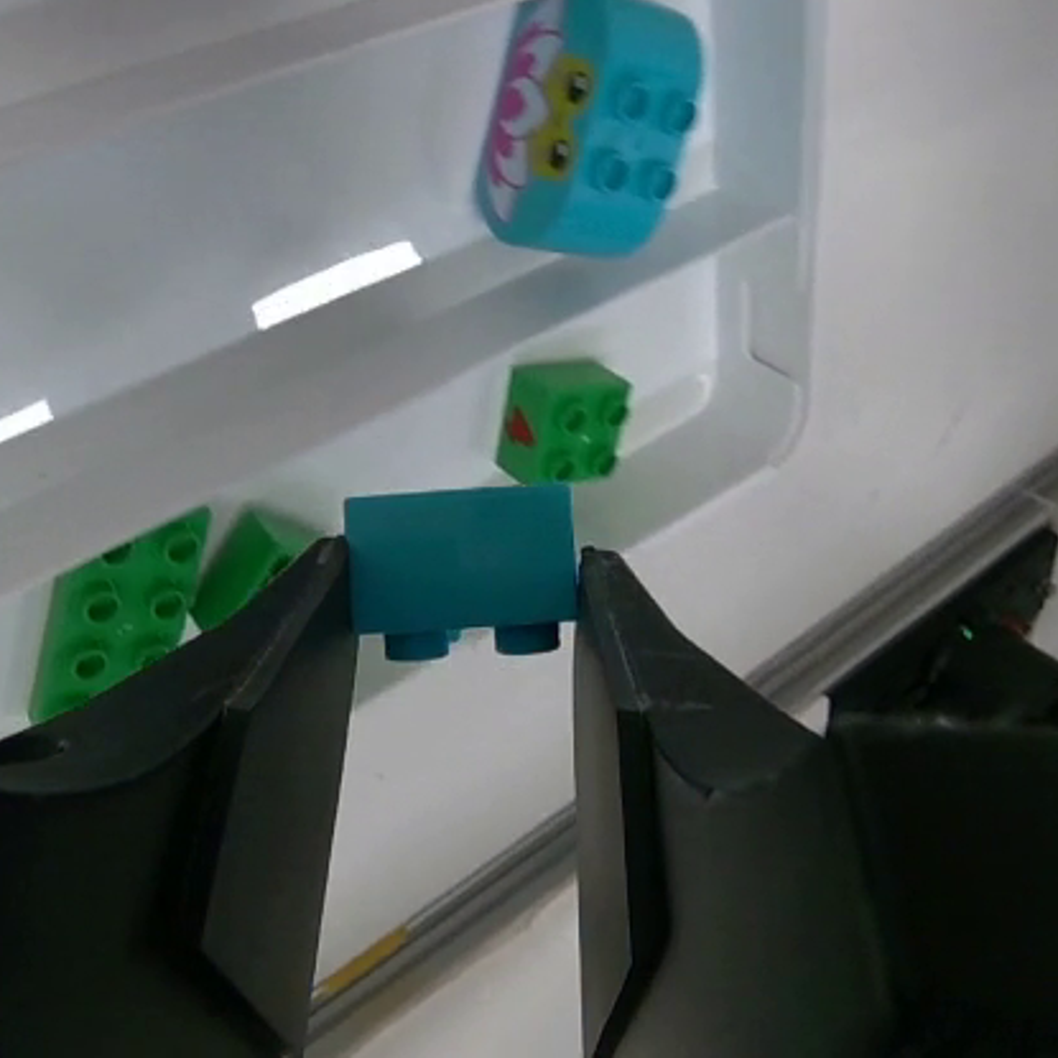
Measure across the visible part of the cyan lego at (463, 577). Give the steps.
True span ≈ 1.9 cm
Opposite edges: (458, 491), (467, 629)
Apparent span = √((467 − 458)² + (629 − 491)²) = 138 px
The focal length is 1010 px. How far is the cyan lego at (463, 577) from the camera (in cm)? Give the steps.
Depth = focal length × true span ÷ apparent span = 1010 × 1.9 ÷ 138 = 13.9 cm
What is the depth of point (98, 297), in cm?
21.6
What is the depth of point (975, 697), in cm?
53.1
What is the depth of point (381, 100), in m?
0.234
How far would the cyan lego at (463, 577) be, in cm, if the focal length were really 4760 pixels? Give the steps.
Depth = focal length × true span ÷ apparent span = 4760 × 1.9 ÷ 138 = 65.5 cm
